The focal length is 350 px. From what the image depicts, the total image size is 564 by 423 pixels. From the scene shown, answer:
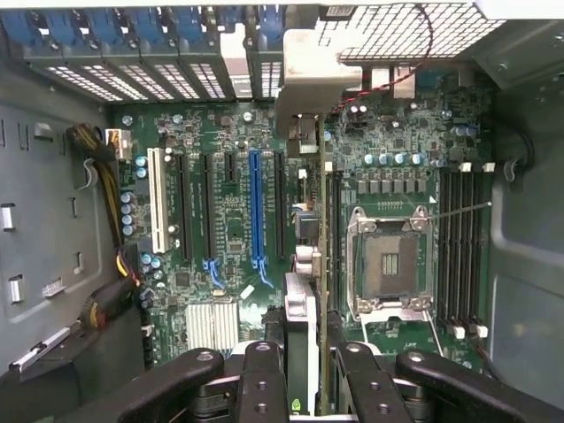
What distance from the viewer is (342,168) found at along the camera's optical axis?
28.1 centimetres

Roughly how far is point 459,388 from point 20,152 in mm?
226

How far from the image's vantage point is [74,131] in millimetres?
223

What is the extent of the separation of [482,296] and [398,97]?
0.639 ft

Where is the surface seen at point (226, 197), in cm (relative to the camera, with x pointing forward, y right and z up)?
(29.8, -4.8, 1.2)

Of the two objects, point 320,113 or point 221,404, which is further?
point 320,113

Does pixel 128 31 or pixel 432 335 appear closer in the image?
pixel 128 31

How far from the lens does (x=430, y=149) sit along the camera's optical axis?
30.2 cm

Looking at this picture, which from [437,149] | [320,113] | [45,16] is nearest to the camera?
[320,113]

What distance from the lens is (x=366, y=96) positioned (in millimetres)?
288

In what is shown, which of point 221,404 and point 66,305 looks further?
point 66,305

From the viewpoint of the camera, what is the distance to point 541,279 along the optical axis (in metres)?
0.256

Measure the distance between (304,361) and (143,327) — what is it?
0.724 feet

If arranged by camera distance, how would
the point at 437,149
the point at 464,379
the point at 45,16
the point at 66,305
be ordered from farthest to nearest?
the point at 437,149 → the point at 66,305 → the point at 45,16 → the point at 464,379

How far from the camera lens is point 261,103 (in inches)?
11.56

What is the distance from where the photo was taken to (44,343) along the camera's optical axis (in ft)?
0.653

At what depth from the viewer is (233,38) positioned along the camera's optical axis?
185 millimetres

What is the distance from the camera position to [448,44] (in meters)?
0.233

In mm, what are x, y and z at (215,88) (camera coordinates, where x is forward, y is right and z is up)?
(253, -48, 89)

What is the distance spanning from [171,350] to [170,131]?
19.2 cm

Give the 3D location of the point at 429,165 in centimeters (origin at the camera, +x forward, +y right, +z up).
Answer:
(30.3, 12.9, 4.0)

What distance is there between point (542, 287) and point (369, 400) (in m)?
0.248

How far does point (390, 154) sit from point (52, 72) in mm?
250
